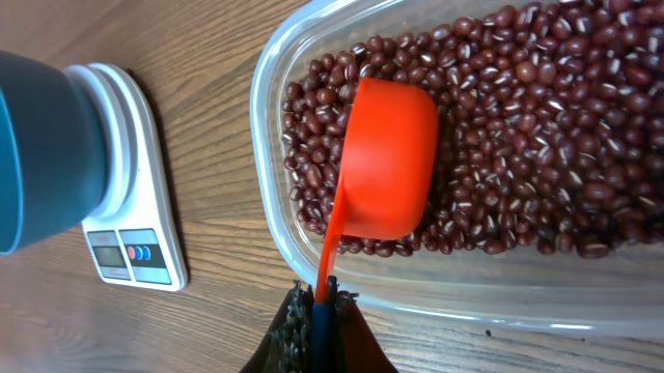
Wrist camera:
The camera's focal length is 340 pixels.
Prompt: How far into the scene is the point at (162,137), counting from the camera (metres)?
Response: 0.308m

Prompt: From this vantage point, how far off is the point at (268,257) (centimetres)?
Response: 25.4cm

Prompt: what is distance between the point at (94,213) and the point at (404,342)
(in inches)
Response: 11.5in

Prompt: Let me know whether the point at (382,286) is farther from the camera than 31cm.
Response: No

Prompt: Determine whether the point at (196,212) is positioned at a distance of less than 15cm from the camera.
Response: No

